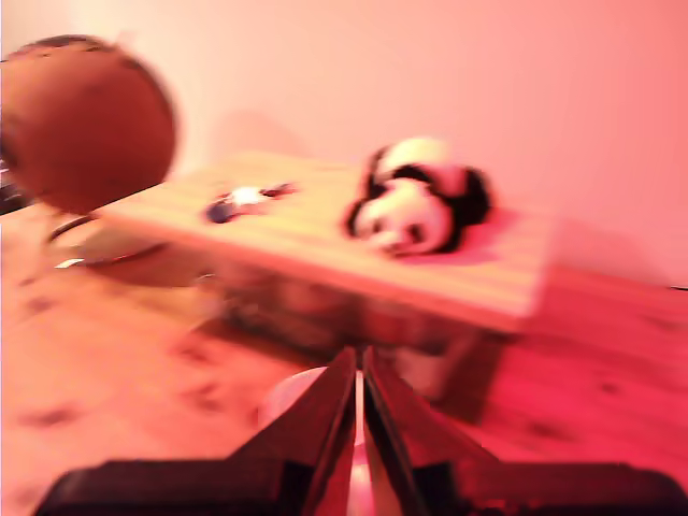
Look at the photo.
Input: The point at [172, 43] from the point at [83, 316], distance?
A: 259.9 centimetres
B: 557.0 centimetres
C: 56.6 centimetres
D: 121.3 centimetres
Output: C: 56.6 centimetres
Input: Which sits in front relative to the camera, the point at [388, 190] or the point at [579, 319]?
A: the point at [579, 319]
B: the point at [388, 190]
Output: B: the point at [388, 190]
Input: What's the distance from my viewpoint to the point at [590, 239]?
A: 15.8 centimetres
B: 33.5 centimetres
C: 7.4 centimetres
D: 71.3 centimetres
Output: D: 71.3 centimetres
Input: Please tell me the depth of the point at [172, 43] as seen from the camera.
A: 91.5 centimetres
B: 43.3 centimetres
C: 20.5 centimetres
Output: A: 91.5 centimetres
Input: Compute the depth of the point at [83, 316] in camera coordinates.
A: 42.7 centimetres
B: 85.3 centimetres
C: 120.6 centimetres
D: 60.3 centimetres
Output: D: 60.3 centimetres
